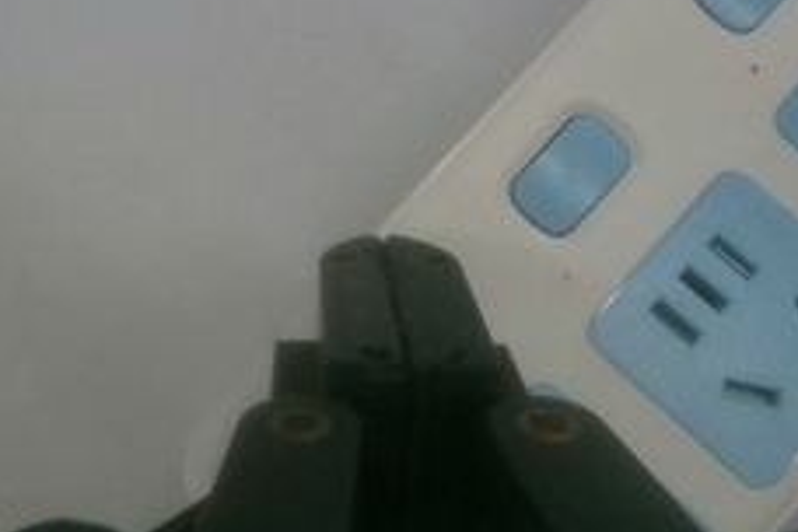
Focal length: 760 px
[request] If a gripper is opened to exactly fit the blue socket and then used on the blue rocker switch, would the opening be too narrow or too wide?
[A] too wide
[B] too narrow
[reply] A
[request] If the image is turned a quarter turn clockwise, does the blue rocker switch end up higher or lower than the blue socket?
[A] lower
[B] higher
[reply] B
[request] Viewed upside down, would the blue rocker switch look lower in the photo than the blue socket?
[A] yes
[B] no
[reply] A
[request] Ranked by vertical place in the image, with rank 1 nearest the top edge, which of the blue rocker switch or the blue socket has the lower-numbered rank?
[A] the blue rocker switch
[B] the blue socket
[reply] A
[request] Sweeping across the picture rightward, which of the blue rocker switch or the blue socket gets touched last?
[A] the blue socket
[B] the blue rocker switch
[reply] A
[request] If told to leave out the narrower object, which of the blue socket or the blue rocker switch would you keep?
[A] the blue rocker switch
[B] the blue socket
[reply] B
